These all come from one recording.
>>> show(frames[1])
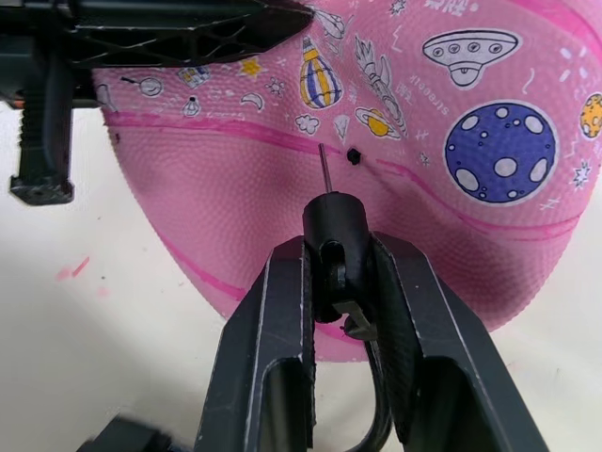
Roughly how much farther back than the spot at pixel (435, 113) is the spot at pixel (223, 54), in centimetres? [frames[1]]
approx. 4.4 centimetres
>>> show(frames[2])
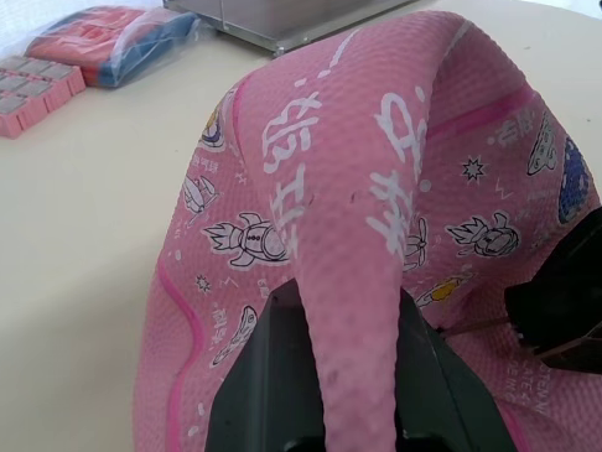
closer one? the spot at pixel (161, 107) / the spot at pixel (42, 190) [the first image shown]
the spot at pixel (42, 190)
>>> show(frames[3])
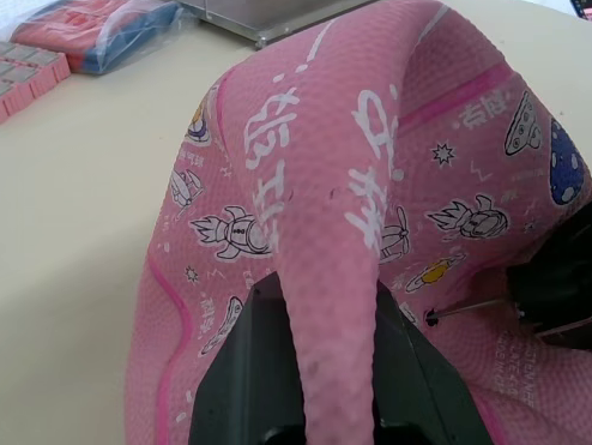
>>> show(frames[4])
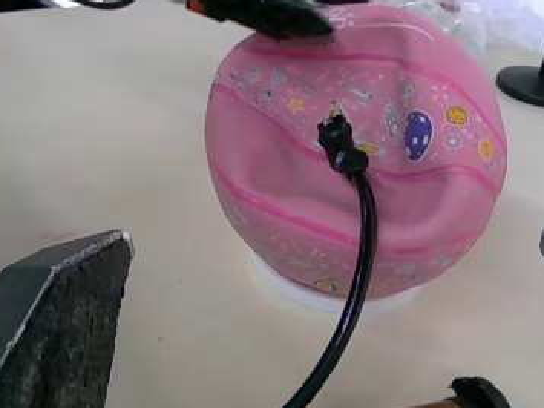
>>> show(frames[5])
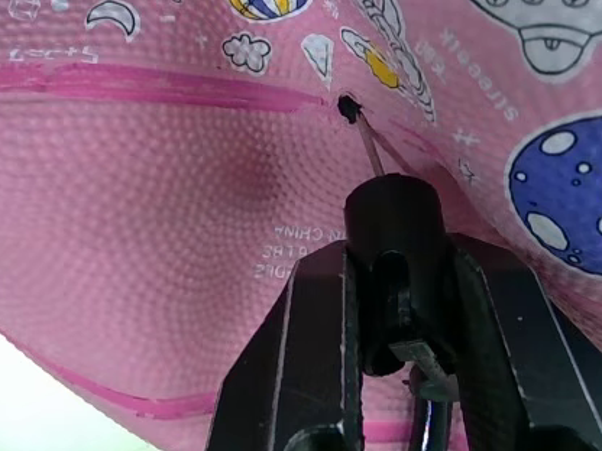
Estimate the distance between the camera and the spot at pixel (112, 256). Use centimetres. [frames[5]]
approx. 10.4 centimetres
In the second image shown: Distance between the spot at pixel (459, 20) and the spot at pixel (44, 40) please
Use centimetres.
approx. 45.0 centimetres
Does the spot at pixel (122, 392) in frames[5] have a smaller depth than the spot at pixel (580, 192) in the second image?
yes
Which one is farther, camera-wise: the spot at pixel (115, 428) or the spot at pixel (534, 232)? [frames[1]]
the spot at pixel (115, 428)
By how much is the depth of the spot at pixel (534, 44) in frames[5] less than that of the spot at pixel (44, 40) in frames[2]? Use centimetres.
37.8 centimetres
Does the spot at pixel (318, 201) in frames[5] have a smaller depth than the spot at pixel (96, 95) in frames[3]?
yes
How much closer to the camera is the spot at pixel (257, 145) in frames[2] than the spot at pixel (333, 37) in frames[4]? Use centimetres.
26.6 centimetres
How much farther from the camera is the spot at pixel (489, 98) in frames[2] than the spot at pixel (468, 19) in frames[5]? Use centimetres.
5.3 centimetres
